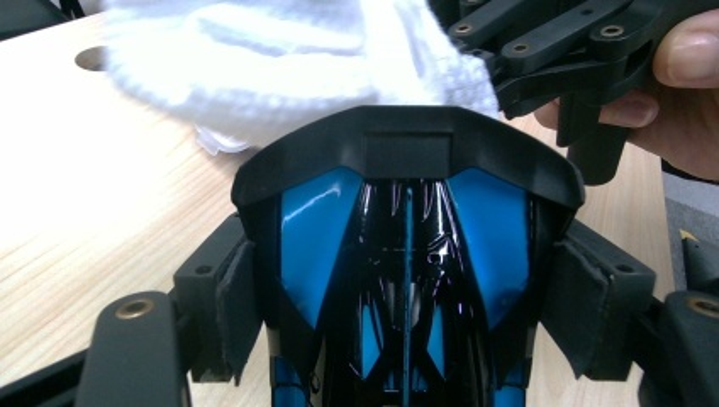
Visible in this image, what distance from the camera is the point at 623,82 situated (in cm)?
10.4

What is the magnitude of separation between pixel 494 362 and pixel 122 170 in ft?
0.903

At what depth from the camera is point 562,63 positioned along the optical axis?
0.105m

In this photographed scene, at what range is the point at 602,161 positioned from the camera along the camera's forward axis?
0.175 m

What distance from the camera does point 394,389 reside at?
0.073 m

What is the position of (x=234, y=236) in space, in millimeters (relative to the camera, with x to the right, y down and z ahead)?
(-27, 7, 80)

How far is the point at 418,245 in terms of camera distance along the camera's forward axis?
7.0 centimetres

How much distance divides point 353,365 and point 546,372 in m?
0.182

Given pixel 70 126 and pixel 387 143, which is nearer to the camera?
pixel 387 143

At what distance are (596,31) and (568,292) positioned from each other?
7.8 cm

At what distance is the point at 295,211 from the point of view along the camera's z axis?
0.075 meters

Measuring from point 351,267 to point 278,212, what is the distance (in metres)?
0.018

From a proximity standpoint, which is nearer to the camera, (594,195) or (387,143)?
(387,143)

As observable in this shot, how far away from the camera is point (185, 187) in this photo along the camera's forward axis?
10.12 inches

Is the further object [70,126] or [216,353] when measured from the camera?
[70,126]

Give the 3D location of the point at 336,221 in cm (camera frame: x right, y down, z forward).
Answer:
(-0.5, 0.3, 7.3)

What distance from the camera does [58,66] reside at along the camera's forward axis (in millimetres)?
329

